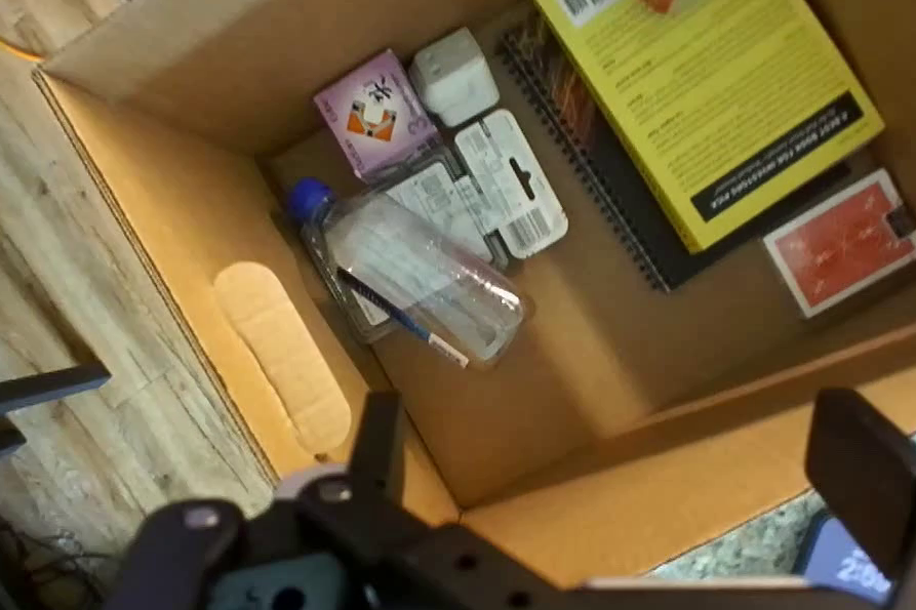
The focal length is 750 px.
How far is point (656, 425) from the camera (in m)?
0.527
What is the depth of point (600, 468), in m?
0.496
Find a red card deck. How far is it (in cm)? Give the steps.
Pixel: (847, 241)
Endpoints: (781, 278), (907, 209)
Size in the image = sqrt((907 - 781)^2 + (278 - 209)^2) = 144 px
Actual size: about 9.4 cm
Distance from the camera = focal length * actual size / size in the image = 750 * 9.4 / 144 = 49.0 cm
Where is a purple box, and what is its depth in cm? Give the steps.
Pixel: (376, 113)
Endpoints: (350, 71), (403, 162)
Size in the image = sqrt((403 - 350)^2 + (162 - 71)^2) = 105 px
Actual size: about 6.7 cm
Distance from the camera = focal length * actual size / size in the image = 750 * 6.7 / 105 = 47.9 cm
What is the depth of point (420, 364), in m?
0.569
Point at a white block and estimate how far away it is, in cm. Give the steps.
Pixel: (454, 78)
Endpoints: (435, 42), (473, 118)
Size in the image = sqrt((473 - 435)^2 + (118 - 42)^2) = 85 px
Actual size: about 5.8 cm
Distance from the camera = focal length * actual size / size in the image = 750 * 5.8 / 85 = 51.2 cm
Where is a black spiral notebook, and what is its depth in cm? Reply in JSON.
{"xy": [586, 169], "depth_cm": 53.8}
